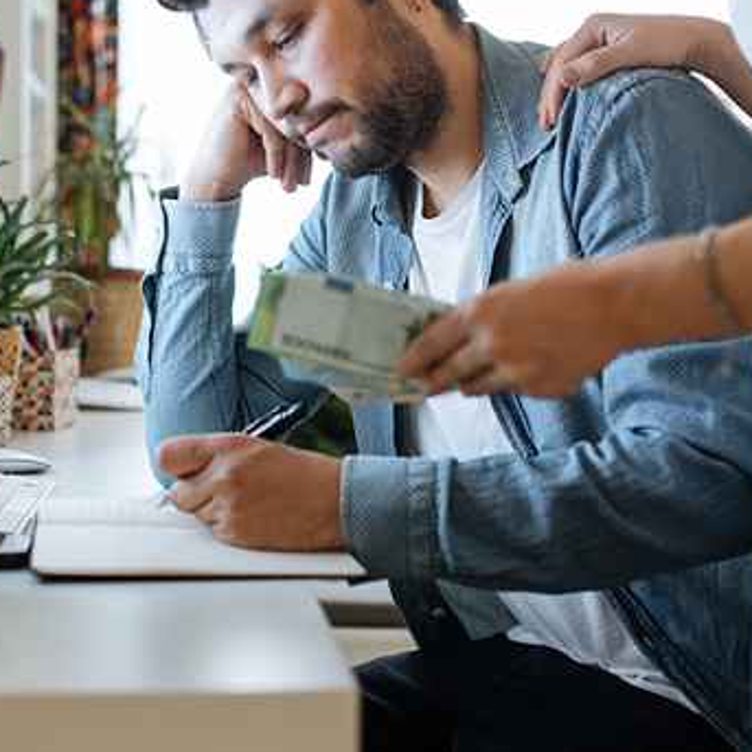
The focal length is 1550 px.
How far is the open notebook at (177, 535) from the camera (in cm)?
104.7
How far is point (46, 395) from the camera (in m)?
2.055
